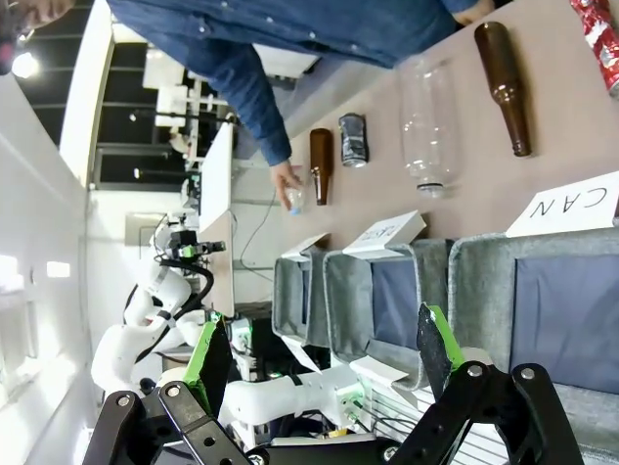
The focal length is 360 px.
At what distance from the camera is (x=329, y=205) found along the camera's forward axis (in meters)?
0.906

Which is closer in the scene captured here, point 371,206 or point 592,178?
point 592,178

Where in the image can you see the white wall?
(44,203)

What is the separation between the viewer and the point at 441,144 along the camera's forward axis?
1.816 ft

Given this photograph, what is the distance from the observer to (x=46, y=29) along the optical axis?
3.338 m

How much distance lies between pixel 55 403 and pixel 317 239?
3.244m

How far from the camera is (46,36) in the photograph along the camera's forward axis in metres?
3.354

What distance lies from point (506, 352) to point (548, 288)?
10.3cm

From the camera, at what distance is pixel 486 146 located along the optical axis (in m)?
0.467

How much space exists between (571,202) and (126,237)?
181.93 inches

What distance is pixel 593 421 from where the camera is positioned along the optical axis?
26.8cm

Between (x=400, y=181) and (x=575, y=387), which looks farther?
(x=400, y=181)

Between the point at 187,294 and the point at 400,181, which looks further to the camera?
the point at 187,294

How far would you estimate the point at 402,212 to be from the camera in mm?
642

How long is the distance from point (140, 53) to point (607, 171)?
17.539ft

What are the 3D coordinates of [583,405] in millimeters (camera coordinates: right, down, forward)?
(316, 198, 286)

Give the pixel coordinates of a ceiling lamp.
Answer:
(24, 66)

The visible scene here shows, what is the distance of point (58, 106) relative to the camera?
3521 mm

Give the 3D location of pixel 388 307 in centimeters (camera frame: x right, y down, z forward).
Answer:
(14.3, 13.6, 62.3)
